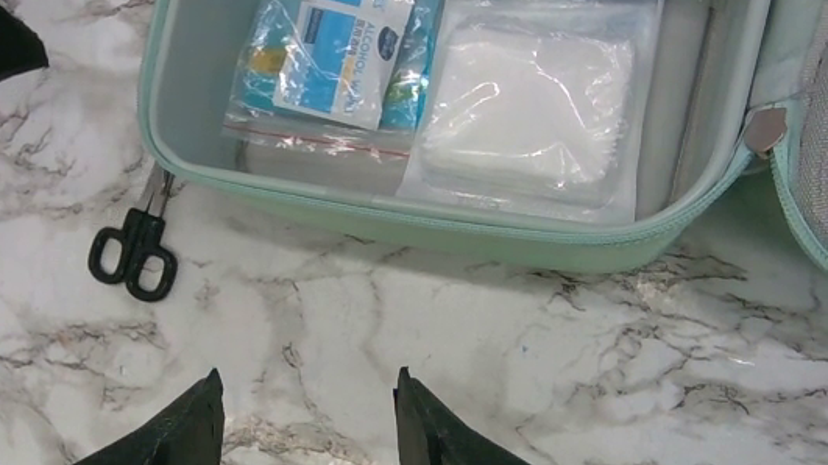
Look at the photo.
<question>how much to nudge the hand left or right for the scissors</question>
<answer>left by 10.4 cm</answer>
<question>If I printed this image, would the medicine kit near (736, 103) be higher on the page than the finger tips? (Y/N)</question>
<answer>Y</answer>
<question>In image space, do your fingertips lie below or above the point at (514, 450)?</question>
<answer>above</answer>
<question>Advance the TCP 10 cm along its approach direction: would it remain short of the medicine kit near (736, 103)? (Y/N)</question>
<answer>N</answer>
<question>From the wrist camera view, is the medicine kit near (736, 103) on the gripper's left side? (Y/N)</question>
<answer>N</answer>
